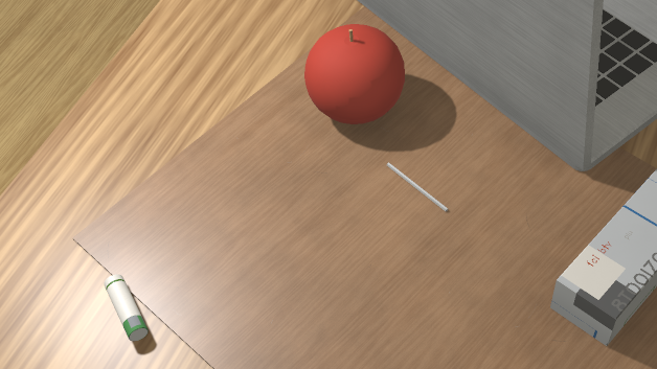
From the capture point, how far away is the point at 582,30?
1.754ft

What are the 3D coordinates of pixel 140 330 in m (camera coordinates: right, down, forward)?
(-0.127, 0.099, 0.604)

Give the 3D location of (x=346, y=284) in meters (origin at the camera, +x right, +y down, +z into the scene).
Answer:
(0.013, 0.070, 0.624)

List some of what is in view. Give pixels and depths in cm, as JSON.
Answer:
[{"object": "laptop", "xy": [551, 30], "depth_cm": 56.3}]

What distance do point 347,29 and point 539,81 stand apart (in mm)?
150

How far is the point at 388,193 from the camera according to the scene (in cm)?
66.8

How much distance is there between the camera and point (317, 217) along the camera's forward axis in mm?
661

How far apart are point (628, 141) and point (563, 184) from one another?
2.65 inches

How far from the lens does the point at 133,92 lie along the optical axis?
0.759 m

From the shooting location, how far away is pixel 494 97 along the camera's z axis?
0.697 meters

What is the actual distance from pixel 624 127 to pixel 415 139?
0.511ft

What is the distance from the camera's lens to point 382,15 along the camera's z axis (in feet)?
2.535

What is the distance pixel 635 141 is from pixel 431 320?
220 mm

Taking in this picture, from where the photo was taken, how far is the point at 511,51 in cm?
62.5

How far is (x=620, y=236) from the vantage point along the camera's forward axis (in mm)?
584
